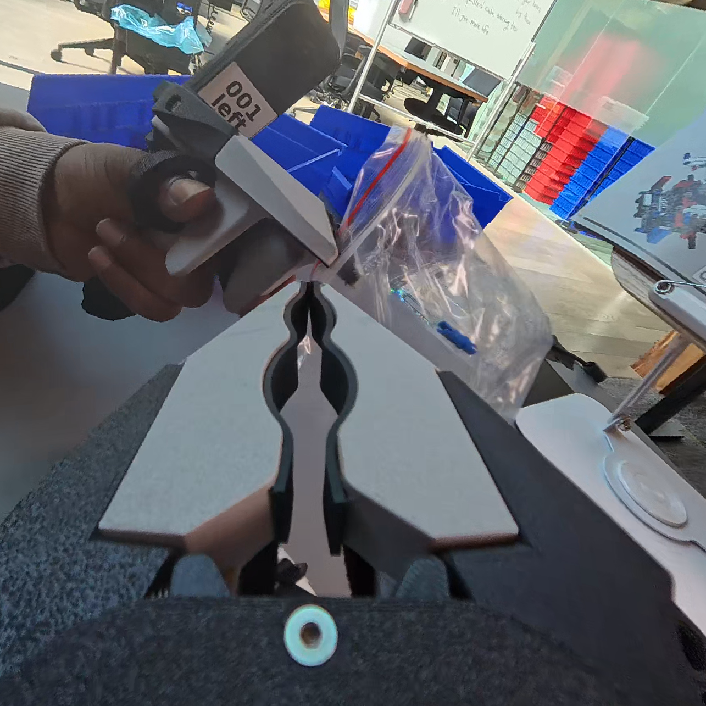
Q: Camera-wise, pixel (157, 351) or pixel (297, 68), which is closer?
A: Pixel (297, 68)
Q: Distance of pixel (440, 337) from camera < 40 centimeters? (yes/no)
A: Yes
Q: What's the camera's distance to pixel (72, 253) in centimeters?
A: Around 22.9 centimeters
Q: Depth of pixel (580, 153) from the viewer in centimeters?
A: Around 477.6 centimeters
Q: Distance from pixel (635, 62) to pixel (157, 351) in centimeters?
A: Around 517.3 centimeters
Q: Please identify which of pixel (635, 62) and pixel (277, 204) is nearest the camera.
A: Pixel (277, 204)
